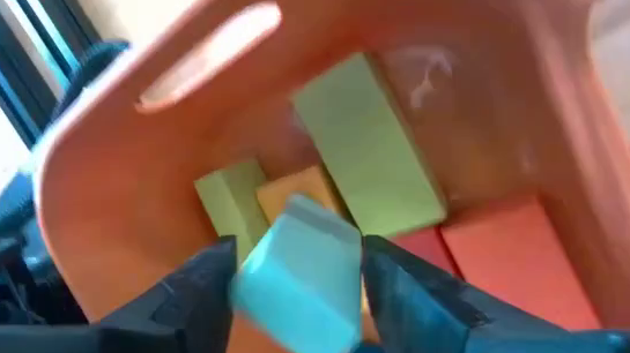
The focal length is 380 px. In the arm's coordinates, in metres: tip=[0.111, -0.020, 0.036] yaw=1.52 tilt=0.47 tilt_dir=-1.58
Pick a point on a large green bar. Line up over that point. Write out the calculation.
Large green bar: pixel (371, 162)
Going straight down, the gripper lands at: (304, 254)
Gap right in the image ≈ 0.010 m
Gap up in the image ≈ 0.021 m
Image right, in the arm's axes = (cos(yaw), sin(yaw)) = (cos(1.52), sin(1.52)) = (0.051, 0.999)
Image up, in the arm's axes = (-sin(yaw), cos(yaw)) = (-0.999, 0.051)
Move = gap right × image right + gap up × image up = 0.010 × (0.051, 0.999) + 0.021 × (-0.999, 0.051) = (-0.020, 0.011) m
Target = tip + move = (0.111, -0.020) + (-0.020, 0.011) = (0.091, -0.009) m
Length of the move = √((-0.020)² + 0.011²) = 0.023 m
Lined up before moving (within 0.02 m)? 0.023 ≥ 0.02, so no
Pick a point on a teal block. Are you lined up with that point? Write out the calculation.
Teal block: pixel (301, 280)
Going straight down, the gripper lands at: (304, 254)
Gap right in the image ≈ 0.010 m
Gap up in the image ≈ 0.009 m (measured parallel to the ground, though from here the point appears below the landing spot)
Image right, in the arm's axes = (cos(yaw), sin(yaw)) = (cos(1.52), sin(1.52)) = (0.051, 0.999)
Image up, in the arm's axes = (-sin(yaw), cos(yaw)) = (-0.999, 0.051)
Move = gap right × image right + gap up × image up = 0.010 × (0.051, 0.999) + 0.009 × (-0.999, 0.051) = (-0.008, 0.010) m
Target = tip + move = (0.111, -0.020) + (-0.008, 0.010) = (0.103, -0.010) m
Length of the move = √((-0.008)² + 0.010²) = 0.013 m
Lined up (within 0.02 m)? 0.013 < 0.02, so yes
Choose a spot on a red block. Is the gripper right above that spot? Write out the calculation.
Red block: pixel (504, 261)
Going straight down, the gripper lands at: (304, 254)
Gap right in the image ≈ 0.054 m
Gap up in the image ≈ -0.006 m
Image right, in the arm's axes = (cos(yaw), sin(yaw)) = (cos(1.52), sin(1.52)) = (0.051, 0.999)
Image up, in the arm's axes = (-sin(yaw), cos(yaw)) = (-0.999, 0.051)
Move = gap right × image right + gap up × image up = 0.054 × (0.051, 0.999) + (-0.006) × (-0.999, 0.051) = (0.009, 0.054) m
Target = tip + move = (0.111, -0.020) + (0.009, 0.054) = (0.120, 0.034) m
Length of the move = √(0.009² + 0.054²) = 0.055 m
Lined up (within 0.02 m)? 0.055 ≥ 0.02, so no
